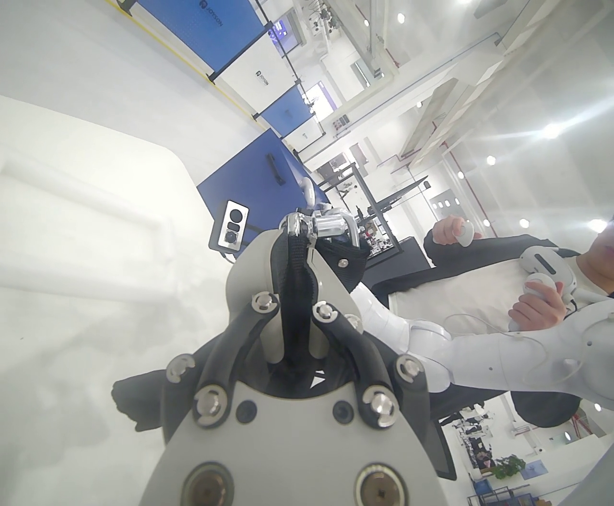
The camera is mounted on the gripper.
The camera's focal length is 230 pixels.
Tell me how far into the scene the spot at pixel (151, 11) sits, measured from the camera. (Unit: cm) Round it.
206 centimeters
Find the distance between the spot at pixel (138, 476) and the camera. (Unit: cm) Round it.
23 centimeters
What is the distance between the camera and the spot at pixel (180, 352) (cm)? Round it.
36 centimeters
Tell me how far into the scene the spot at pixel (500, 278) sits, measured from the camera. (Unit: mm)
564 millimeters
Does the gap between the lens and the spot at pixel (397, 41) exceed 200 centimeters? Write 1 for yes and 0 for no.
1
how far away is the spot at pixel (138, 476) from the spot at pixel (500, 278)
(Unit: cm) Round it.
79 centimeters
